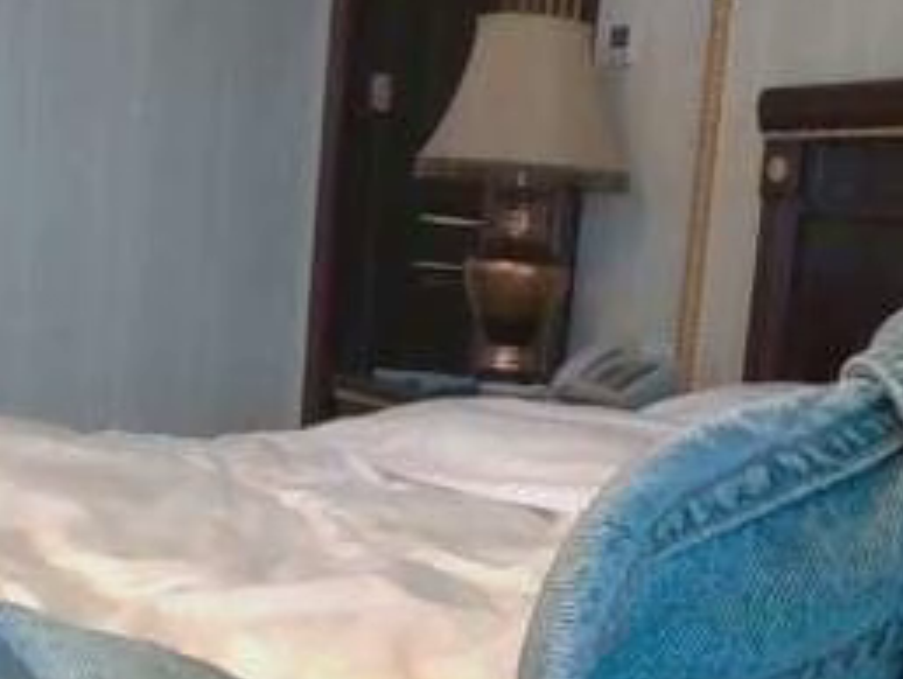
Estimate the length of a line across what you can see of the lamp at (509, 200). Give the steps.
Real span ≈ 59.0 cm
Opposite edges: (469, 303), (580, 23)
Apparent span = √((580 − 469)² + (303 − 23)²) = 301 px
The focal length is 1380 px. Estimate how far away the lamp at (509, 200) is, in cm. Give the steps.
Distance = focal length × real span / apparent span = 1380 × 59.0 / 301 = 270.5 cm
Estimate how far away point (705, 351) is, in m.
2.692
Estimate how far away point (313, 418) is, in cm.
397.0
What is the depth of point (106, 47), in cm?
356.9
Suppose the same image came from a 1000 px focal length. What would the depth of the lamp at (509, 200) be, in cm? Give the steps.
Distance = focal length × real span / apparent span = 1000 × 59.0 / 301 = 196.0 cm
